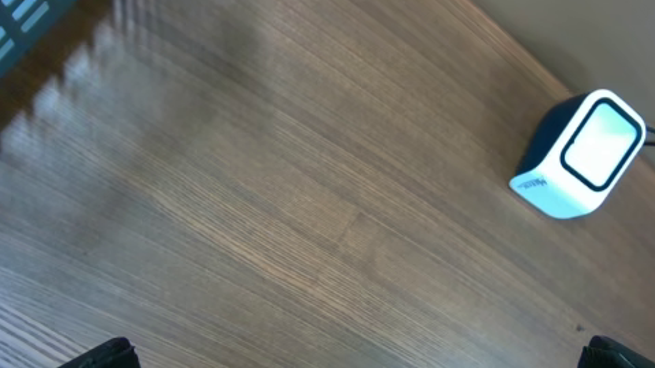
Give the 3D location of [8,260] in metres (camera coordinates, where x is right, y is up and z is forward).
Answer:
(-0.247, -0.060, 0.360)

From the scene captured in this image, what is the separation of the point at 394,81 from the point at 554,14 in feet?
0.621

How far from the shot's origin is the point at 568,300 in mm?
499

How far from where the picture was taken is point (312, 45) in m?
0.452

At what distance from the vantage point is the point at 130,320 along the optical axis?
377mm

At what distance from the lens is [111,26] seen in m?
0.404

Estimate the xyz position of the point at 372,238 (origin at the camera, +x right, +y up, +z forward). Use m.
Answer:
(0.046, -0.055, 0.443)

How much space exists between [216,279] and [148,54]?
208 millimetres

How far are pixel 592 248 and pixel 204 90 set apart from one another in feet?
1.569

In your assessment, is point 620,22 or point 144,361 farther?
point 620,22

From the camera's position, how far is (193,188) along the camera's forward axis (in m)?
0.404

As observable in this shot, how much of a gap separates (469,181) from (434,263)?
0.330 feet

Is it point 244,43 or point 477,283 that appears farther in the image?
point 477,283

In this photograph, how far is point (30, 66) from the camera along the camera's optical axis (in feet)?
1.256

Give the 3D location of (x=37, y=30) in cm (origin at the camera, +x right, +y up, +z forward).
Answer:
(-22.4, 11.9, 36.6)

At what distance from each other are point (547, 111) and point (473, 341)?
0.287 metres

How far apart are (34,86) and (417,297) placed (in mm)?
390

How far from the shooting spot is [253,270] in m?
0.408

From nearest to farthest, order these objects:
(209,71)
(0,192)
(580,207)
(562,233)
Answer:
1. (0,192)
2. (209,71)
3. (580,207)
4. (562,233)

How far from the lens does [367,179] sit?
0.449 metres

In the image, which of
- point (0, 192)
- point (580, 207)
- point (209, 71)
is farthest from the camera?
point (580, 207)

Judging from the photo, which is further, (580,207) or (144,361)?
(580,207)

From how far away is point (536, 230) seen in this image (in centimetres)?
49.8
